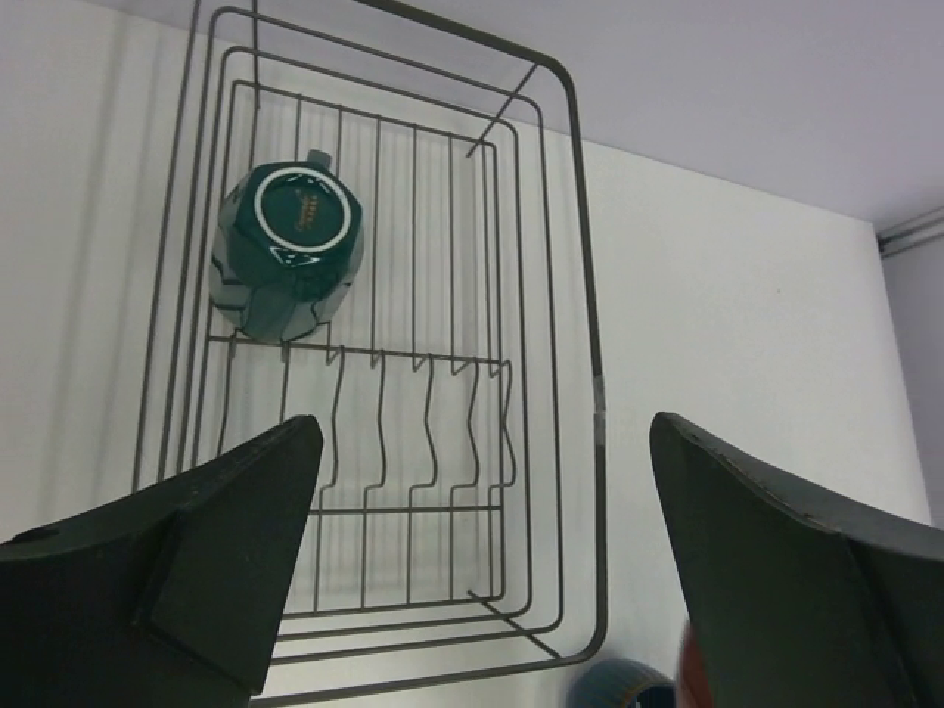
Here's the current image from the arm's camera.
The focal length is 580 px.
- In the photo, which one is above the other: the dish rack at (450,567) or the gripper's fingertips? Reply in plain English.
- The gripper's fingertips appear above the dish rack at (450,567) in the photo.
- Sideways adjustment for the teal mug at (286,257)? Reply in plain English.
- Maybe 9.8 cm to the left.
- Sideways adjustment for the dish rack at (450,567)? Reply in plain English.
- Maybe 2.2 cm to the left.
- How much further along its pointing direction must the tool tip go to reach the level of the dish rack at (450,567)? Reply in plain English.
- 6.8 cm more.
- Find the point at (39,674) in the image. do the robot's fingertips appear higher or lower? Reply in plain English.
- The robot's fingertips are higher in the image.
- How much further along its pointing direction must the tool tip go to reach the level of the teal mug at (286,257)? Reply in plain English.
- Close to 13.8 cm.
